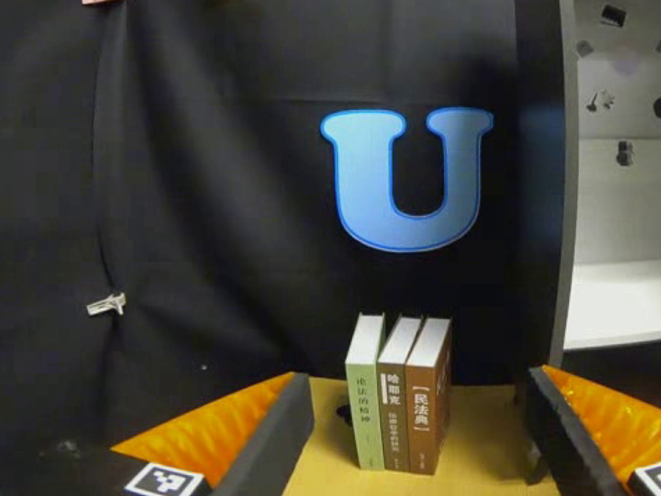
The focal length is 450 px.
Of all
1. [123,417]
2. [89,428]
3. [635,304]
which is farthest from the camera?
[123,417]

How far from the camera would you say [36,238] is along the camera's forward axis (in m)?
0.680

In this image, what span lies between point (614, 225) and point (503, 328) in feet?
1.220

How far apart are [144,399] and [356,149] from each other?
810 millimetres

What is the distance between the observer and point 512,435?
71.3 cm

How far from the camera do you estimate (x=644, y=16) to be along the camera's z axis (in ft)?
1.743

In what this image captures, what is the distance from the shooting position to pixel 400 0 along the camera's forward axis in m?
0.750

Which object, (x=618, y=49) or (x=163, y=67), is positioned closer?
(x=618, y=49)

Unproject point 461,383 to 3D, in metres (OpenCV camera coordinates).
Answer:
(0.288, 0.373, 0.976)

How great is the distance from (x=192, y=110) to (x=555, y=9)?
689 millimetres

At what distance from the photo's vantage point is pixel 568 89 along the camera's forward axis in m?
0.361

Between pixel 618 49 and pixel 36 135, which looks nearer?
pixel 618 49

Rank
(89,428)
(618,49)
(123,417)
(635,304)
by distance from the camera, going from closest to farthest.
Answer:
(635,304)
(618,49)
(89,428)
(123,417)

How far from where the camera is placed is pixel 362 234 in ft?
2.934

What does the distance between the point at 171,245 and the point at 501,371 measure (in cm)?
78.7

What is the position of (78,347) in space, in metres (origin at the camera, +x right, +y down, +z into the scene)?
(-0.505, 0.246, 0.770)

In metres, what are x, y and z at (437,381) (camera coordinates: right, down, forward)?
(0.141, 0.219, 0.596)

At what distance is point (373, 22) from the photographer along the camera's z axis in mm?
768

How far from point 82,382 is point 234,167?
597 mm

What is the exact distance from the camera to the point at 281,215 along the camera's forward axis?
2.918 ft

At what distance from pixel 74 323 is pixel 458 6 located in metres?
1.047

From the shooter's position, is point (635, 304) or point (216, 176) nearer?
point (635, 304)

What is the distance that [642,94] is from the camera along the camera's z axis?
579 millimetres
